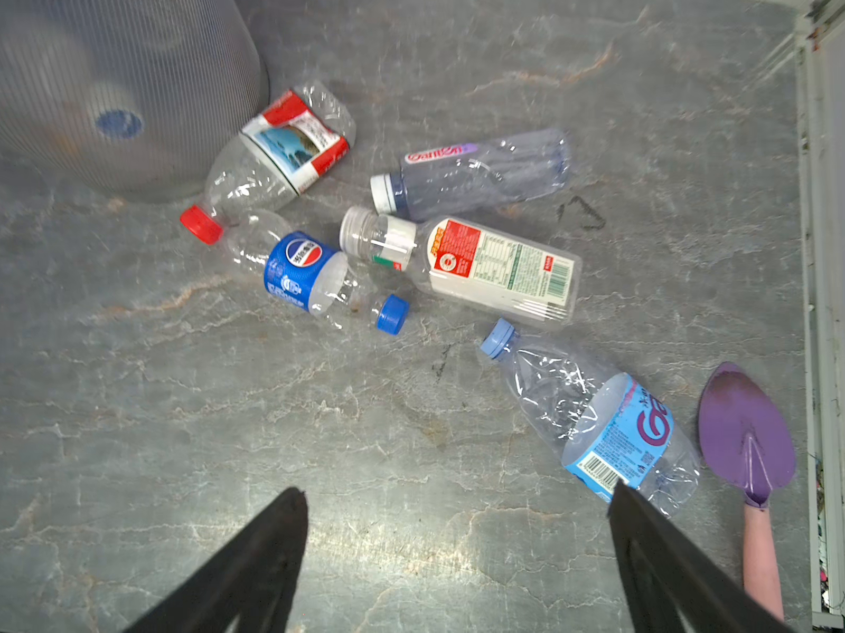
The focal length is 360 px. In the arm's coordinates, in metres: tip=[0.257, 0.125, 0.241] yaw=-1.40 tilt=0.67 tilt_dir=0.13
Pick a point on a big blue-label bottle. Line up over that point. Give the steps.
Big blue-label bottle: at (599, 422)
Where the gripper would land: (445, 419)
Gap right in the image: about 0.119 m
Gap up in the image: about 0.002 m
Image right, in the arm's axes = (cos(yaw), sin(yaw)) = (cos(-1.40), sin(-1.40)) = (0.170, -0.985)
Image up, in the arm's axes = (-sin(yaw), cos(yaw)) = (0.985, 0.170)
Move = gap right * image right + gap up * image up = 0.119 * (0.170, -0.985) + 0.002 * (0.985, 0.170) = (0.022, -0.117) m
Goal = tip + move = (0.257, 0.125) + (0.022, -0.117) = (0.279, 0.008) m
Distance to move = sqrt(0.022^2 + (-0.117)^2) = 0.119 m
Lined up before the move (within 0.02 m)? 0.119 >= 0.02, so no
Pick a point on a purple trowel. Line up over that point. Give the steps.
Purple trowel: at (744, 433)
Where the gripper would land: (445, 419)
Gap right in the image: about 0.259 m
Gap up in the image: about -0.010 m
Image right, in the arm's axes = (cos(yaw), sin(yaw)) = (cos(-1.40), sin(-1.40)) = (0.170, -0.985)
Image up, in the arm's axes = (-sin(yaw), cos(yaw)) = (0.985, 0.170)
Move = gap right * image right + gap up * image up = 0.259 * (0.170, -0.985) + (-0.010) * (0.985, 0.170) = (0.034, -0.257) m
Goal = tip + move = (0.257, 0.125) + (0.034, -0.257) = (0.291, -0.132) m
Distance to move = sqrt(0.034^2 + (-0.257)^2) = 0.259 m
Lined up before the move (within 0.02 m)? 0.259 >= 0.02, so no
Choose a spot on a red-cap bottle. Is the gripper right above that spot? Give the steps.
Red-cap bottle: at (275, 159)
Where the gripper would land: (445, 419)
Gap right in the image: about -0.151 m
Gap up in the image: about 0.210 m
Image right, in the arm's axes = (cos(yaw), sin(yaw)) = (cos(-1.40), sin(-1.40)) = (0.170, -0.985)
Image up, in the arm's axes = (-sin(yaw), cos(yaw)) = (0.985, 0.170)
Move = gap right * image right + gap up * image up = -0.151 * (0.170, -0.985) + 0.210 * (0.985, 0.170) = (0.181, 0.184) m
Goal = tip + move = (0.257, 0.125) + (0.181, 0.184) = (0.438, 0.309) m
Distance to move = sqrt(0.181^2 + 0.184^2) = 0.258 m
Lined up (within 0.02 m)? 0.258 >= 0.02, so no
